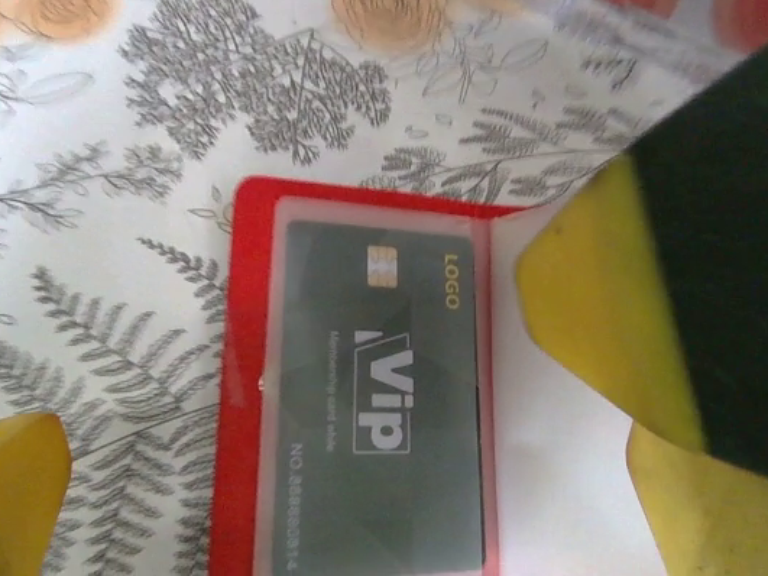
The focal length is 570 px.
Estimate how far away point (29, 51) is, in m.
0.173
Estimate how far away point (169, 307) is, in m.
0.155
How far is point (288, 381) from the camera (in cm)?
14.5
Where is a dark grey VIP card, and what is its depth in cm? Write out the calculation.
Position in the image: (378, 497)
Edge pixels: (279, 398), (478, 398)
Size in pixels = 478 - 279 = 199 px
True size ≈ 5.2 cm
Distance from the camera = focal length × true size / size in pixels = 570 × 5.2 / 199 = 14.9 cm
